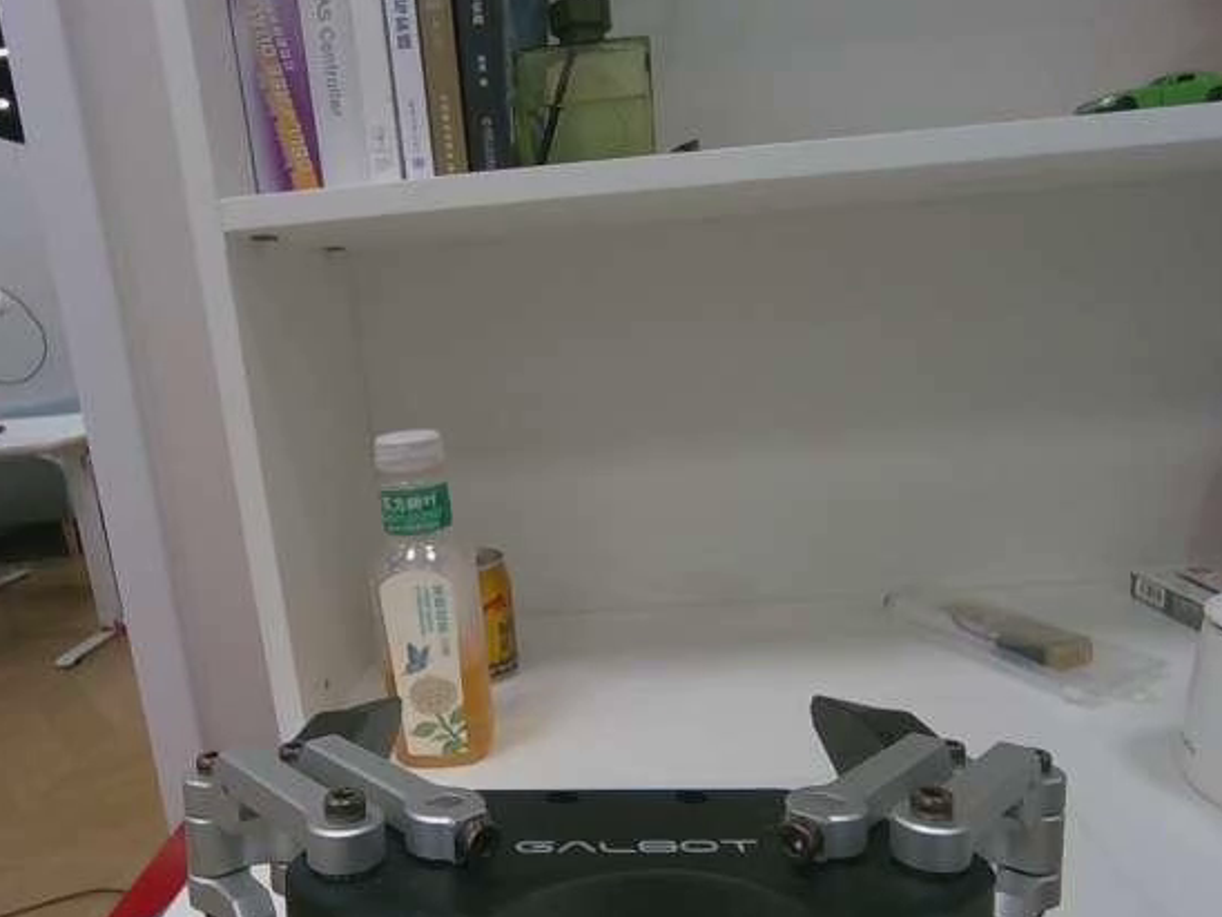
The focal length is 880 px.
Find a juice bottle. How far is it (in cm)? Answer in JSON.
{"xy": [429, 594], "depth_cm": 50.8}
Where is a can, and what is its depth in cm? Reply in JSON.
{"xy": [502, 639], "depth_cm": 64.6}
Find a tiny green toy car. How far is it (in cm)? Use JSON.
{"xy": [1180, 88], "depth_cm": 48.5}
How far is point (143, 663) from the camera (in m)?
0.82
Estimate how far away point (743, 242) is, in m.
0.70
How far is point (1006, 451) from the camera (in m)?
0.73
